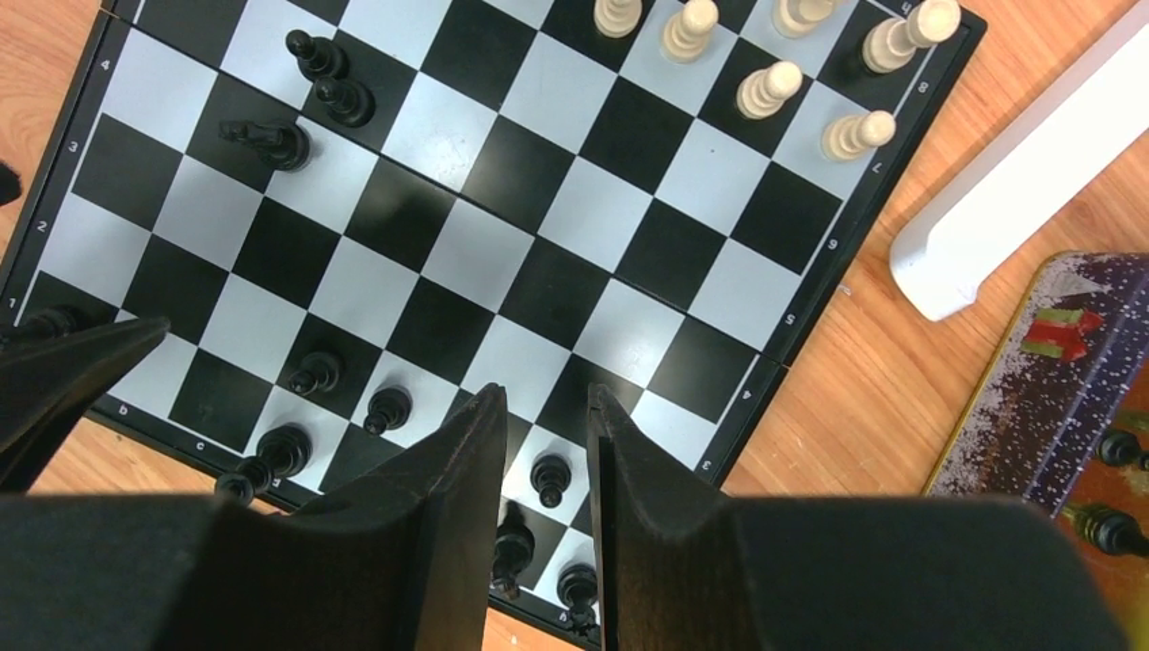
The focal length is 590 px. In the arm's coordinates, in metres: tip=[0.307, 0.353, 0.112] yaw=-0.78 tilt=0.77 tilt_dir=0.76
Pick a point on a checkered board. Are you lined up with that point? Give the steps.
Checkered board: at (560, 233)
Spot straight below the gripper: (548, 356)
Error right in the picture ≈ 0.004 m
Error up in the picture ≈ 0.045 m
Picture right, in the arm's axes = (cos(yaw), sin(yaw)) = (cos(-0.78), sin(-0.78)) = (0.711, -0.703)
Picture up, in the arm's axes = (-sin(yaw), cos(yaw)) = (0.703, 0.711)
Move = error right × picture right + error up × picture up = 0.004 × (0.711, -0.703) + 0.045 × (0.703, 0.711) = (0.034, 0.029) m
Goal = tip + move = (0.307, 0.353) + (0.034, 0.029) = (0.341, 0.382) m
Length of the move = √(0.034² + 0.029²) = 0.045 m
Lined up (within 0.02 m)? 0.045 ≥ 0.02, so no
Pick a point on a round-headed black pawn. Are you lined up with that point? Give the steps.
Round-headed black pawn: at (389, 407)
Spot straight below the gripper: (548, 356)
Error right in the picture ≈ -0.058 m
Error up in the picture ≈ -0.018 m
Picture right, in the arm's axes = (cos(yaw), sin(yaw)) = (cos(-0.78), sin(-0.78)) = (0.711, -0.703)
Picture up, in the arm's axes = (-sin(yaw), cos(yaw)) = (0.703, 0.711)
Move = error right × picture right + error up × picture up = -0.058 × (0.711, -0.703) + (-0.018) × (0.703, 0.711) = (-0.054, 0.028) m
Goal = tip + move = (0.307, 0.353) + (-0.054, 0.028) = (0.253, 0.381) m
Length of the move = √((-0.054)² + 0.028²) = 0.061 m
Lined up (within 0.02 m)? 0.061 ≥ 0.02, so no
